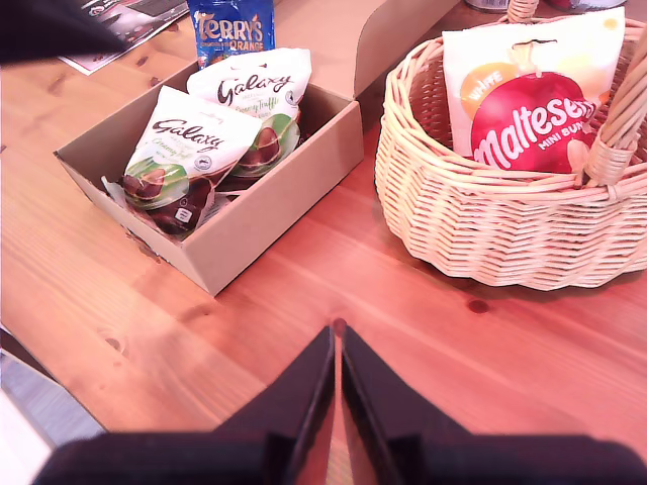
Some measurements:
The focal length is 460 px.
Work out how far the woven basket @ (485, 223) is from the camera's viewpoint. 28.1 cm.
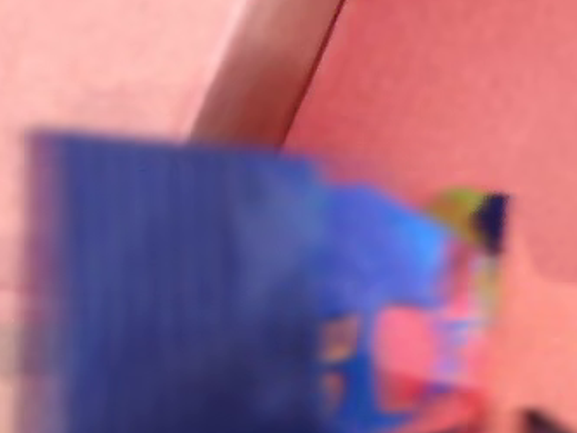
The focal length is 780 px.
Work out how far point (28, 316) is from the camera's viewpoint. 11.8 cm.
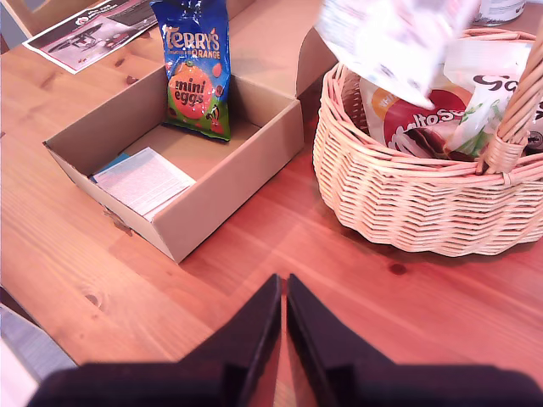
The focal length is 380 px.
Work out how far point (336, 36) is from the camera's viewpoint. 23.9 cm.
